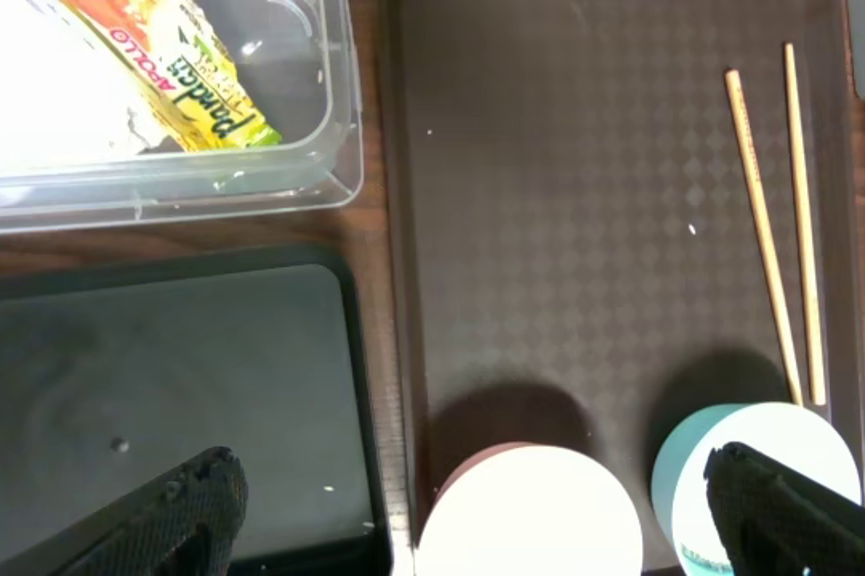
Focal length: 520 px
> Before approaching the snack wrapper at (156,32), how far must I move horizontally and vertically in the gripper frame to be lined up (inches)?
left: 5.8, up: 2.9
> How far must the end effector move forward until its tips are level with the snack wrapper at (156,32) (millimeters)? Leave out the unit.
198
